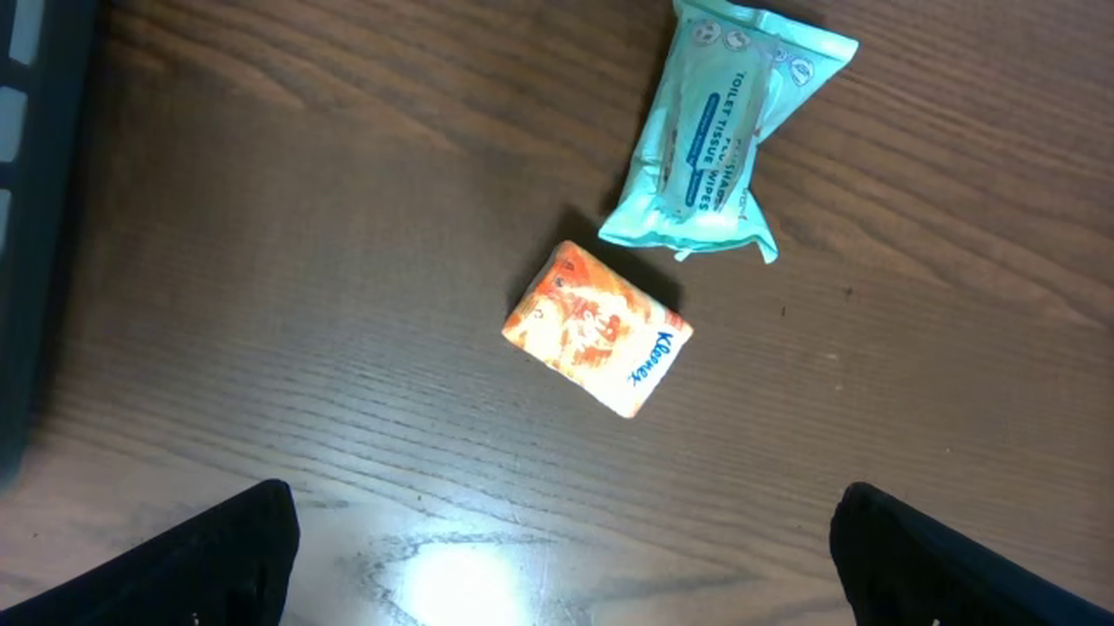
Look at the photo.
Operator: Does the small orange box at (589, 324) have a width larger than 2 centimeters?
Robot: Yes
Operator: Imagine sliding the teal wipes pack at (752, 61) to where the small orange box at (589, 324) is: how far left/right, up/down and forward/back does it go, by the camera's axes? In centimeters, please.
Robot: Left: 7.0 centimeters, then down: 11.4 centimeters, then forward: 1.3 centimeters
